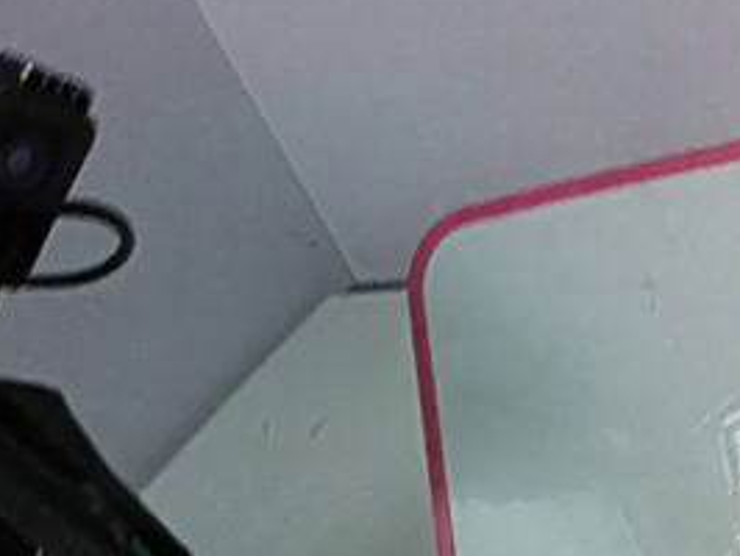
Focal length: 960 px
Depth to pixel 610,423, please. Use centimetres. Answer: 27.0cm
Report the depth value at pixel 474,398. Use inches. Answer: 11.7in
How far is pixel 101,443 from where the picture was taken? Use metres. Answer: 0.819m
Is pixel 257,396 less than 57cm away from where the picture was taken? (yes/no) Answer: No
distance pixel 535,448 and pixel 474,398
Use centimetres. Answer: 2.6cm
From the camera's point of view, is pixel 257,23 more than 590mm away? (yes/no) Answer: Yes
